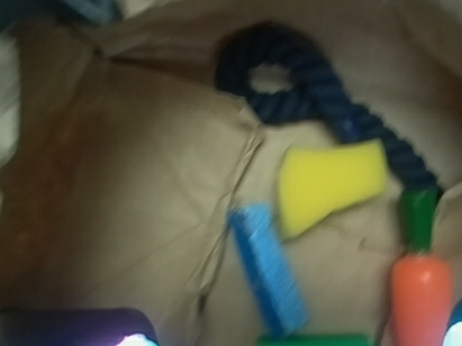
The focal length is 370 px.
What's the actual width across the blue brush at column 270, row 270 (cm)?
2.1 cm

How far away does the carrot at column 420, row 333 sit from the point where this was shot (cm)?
17.8 cm

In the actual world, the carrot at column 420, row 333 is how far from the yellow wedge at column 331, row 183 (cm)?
8.5 cm

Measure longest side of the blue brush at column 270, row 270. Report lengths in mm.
66 mm

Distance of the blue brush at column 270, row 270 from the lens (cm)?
17.9 cm

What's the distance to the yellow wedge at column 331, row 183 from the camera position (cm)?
17.8 cm

